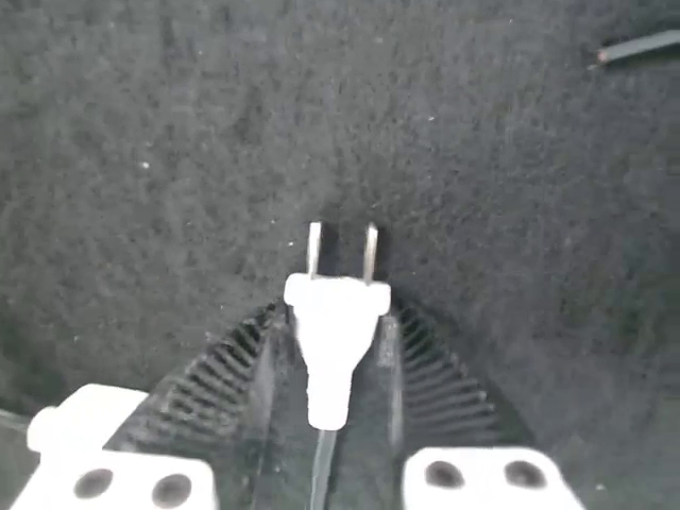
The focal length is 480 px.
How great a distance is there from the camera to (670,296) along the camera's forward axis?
0.355 feet

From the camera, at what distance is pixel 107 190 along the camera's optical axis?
112mm

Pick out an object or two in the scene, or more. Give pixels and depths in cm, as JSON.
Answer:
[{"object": "two-prong plug", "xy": [332, 309], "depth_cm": 10.7}]

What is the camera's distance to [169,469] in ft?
0.24

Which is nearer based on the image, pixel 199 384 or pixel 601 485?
pixel 199 384

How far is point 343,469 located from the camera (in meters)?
0.13

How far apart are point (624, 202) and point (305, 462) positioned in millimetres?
103

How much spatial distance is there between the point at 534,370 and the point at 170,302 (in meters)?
0.09

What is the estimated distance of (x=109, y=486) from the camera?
73 millimetres

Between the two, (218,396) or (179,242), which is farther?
(179,242)

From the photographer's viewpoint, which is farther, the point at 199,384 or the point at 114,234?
the point at 114,234

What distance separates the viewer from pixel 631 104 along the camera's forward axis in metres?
0.10

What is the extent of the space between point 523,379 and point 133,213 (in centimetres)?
10.2

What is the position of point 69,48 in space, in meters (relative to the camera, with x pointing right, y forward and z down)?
(-0.055, 0.101, -0.042)

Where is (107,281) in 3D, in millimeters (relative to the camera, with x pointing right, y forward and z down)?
(-56, 121, 8)

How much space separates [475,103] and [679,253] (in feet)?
0.18

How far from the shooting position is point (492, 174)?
10.3 cm

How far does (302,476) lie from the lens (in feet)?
0.45
